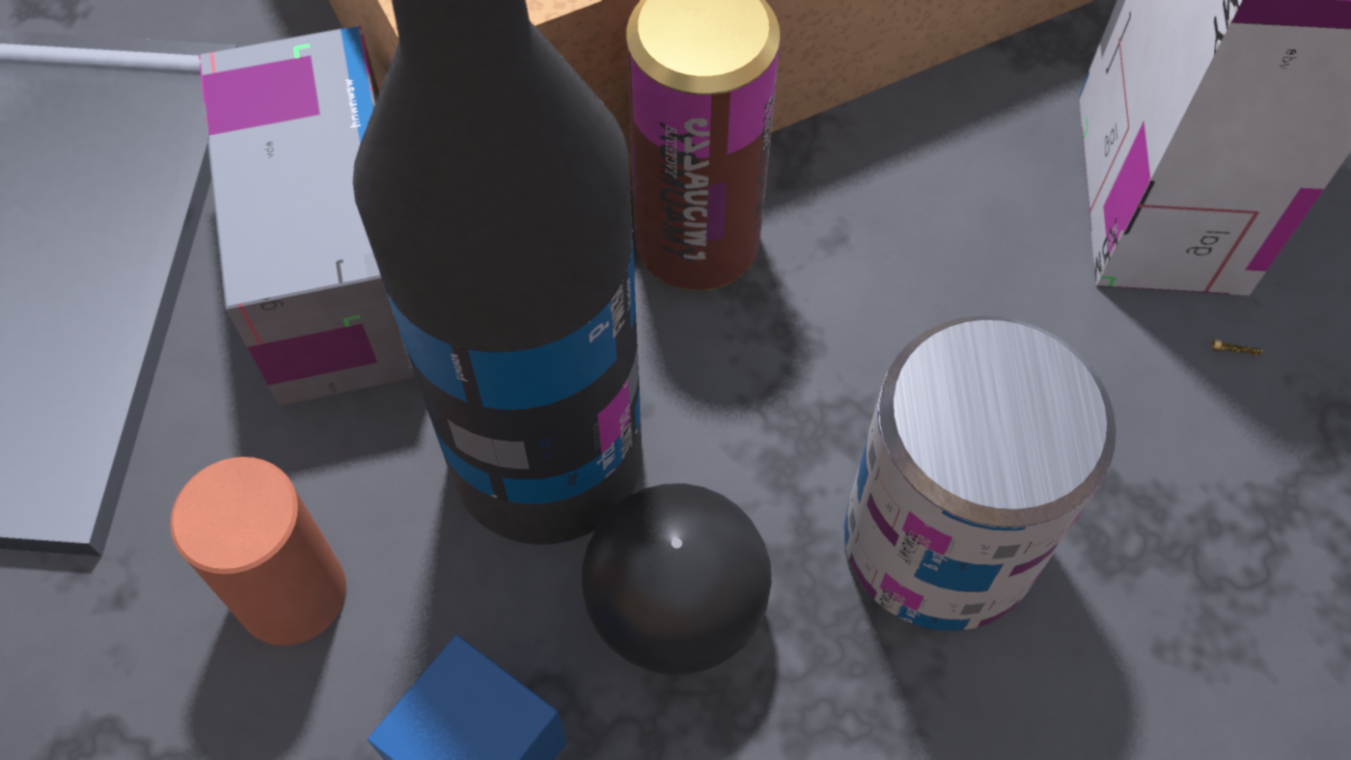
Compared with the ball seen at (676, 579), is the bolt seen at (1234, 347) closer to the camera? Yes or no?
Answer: no
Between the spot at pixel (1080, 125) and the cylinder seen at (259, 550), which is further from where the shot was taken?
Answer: the spot at pixel (1080, 125)
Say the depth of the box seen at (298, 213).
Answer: about 19.8 inches
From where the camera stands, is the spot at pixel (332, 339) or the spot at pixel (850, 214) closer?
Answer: the spot at pixel (332, 339)
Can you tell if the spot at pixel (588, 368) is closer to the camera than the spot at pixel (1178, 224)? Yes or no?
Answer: yes
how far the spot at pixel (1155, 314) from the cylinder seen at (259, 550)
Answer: about 14.5 inches
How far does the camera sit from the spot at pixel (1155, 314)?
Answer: about 22.6 inches
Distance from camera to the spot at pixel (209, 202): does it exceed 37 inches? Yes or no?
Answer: no
